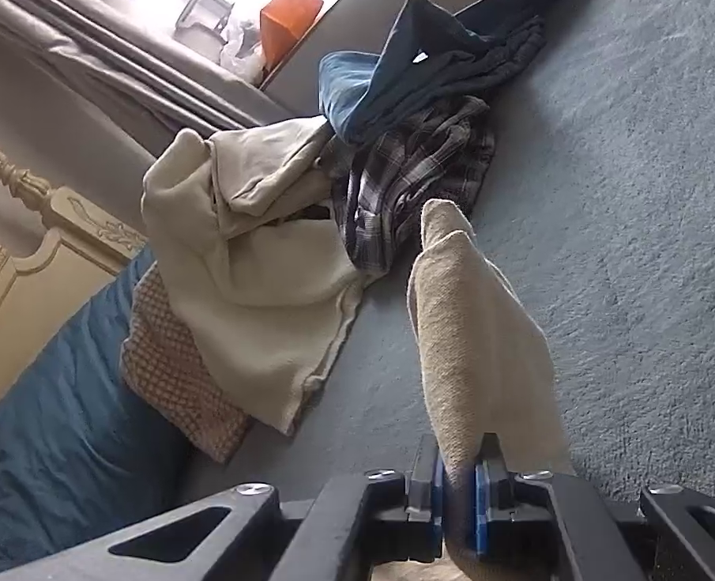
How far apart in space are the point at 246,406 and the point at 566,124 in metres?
0.471

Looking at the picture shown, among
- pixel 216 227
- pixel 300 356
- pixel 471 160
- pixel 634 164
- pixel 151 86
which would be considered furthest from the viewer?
pixel 151 86

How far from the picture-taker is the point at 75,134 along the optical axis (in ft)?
5.729

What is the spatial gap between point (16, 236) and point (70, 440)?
3.054 ft

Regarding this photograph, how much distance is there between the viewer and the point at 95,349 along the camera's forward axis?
967 millimetres

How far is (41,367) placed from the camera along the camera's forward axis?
0.998 meters

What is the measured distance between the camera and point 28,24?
1.510 meters

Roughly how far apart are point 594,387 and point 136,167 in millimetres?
1815

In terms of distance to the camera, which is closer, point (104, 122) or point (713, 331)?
point (713, 331)

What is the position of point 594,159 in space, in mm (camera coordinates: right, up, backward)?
(179, 102, -420)

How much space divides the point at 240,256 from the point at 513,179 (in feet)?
1.296

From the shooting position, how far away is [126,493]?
31.26 inches

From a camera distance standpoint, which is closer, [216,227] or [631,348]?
[631,348]

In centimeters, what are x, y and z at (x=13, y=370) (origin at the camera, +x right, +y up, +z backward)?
(-86.6, -18.5, -128.3)

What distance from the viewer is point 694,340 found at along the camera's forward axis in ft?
0.875

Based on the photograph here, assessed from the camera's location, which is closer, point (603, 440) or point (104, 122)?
point (603, 440)

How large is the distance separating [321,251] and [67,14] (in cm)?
147.4

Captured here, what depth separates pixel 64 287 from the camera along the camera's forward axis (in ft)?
4.840

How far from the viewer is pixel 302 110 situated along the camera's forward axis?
1858 mm

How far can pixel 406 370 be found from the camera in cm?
48.0

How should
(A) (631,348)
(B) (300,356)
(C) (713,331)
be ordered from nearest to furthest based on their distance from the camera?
1. (C) (713,331)
2. (A) (631,348)
3. (B) (300,356)

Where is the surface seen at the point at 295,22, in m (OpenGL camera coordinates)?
(-0.218, 0.836, -1.726)

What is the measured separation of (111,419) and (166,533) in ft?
2.815
